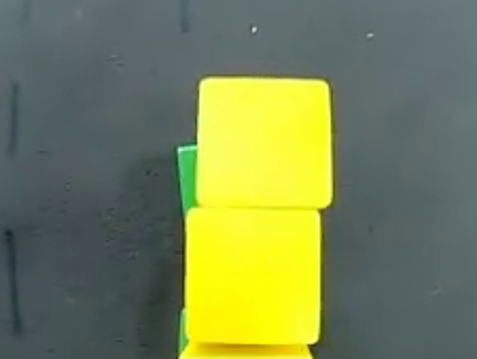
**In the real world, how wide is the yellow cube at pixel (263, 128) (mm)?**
Best guess: 30 millimeters.

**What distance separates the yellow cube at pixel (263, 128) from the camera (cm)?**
Around 10.1 centimeters.

